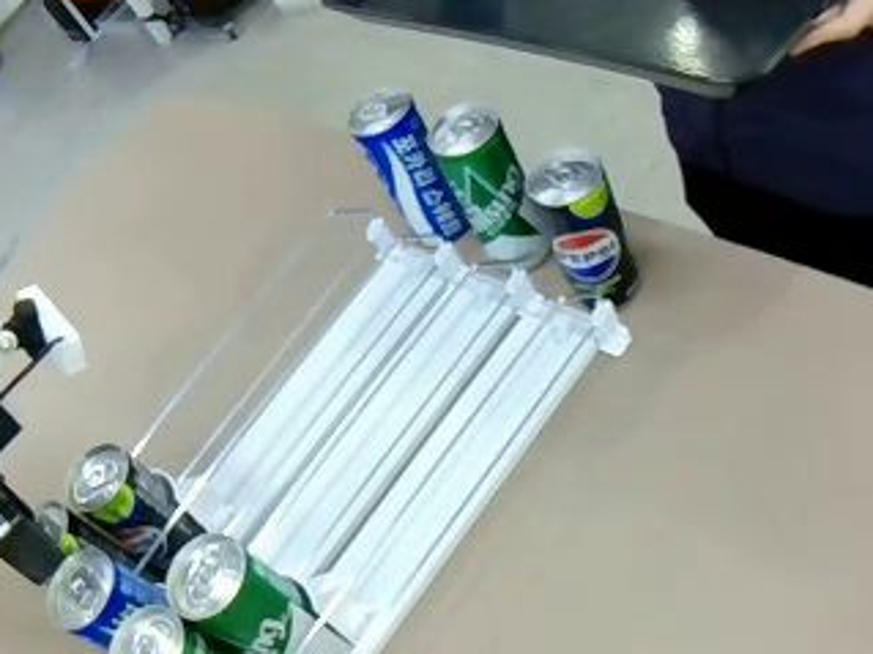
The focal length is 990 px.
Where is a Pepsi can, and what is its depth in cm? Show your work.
Location: (570, 198)
Edges: (554, 243), (619, 214)
Size in the image = sqrt((619 - 554)^2 + (243 - 214)^2) = 71 px
Physical size: about 4.7 cm
Depth = focal length * physical size / size in the image = 990 * 4.7 / 71 = 65.5 cm
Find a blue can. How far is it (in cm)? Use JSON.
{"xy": [387, 124], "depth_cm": 68.1}
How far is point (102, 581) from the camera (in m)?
0.543
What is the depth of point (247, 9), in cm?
289.5
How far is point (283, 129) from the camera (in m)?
0.953
